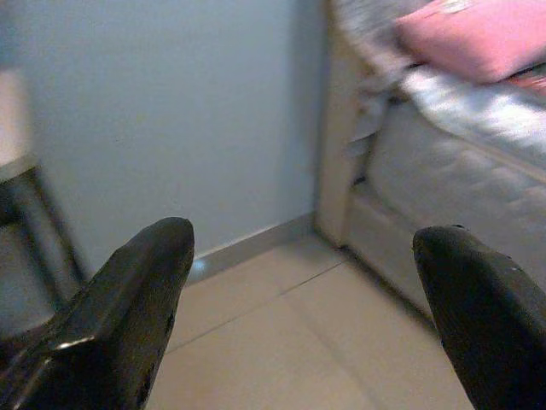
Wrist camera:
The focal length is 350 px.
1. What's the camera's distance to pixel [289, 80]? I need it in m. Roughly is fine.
I'd say 0.88 meters.
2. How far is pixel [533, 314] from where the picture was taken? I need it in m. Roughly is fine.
I'd estimate 0.06 meters.
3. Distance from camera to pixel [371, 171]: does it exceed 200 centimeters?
No.
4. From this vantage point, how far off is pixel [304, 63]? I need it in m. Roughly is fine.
Pixel [304, 63] sits about 0.88 meters away.
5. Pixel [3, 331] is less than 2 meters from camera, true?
Yes.
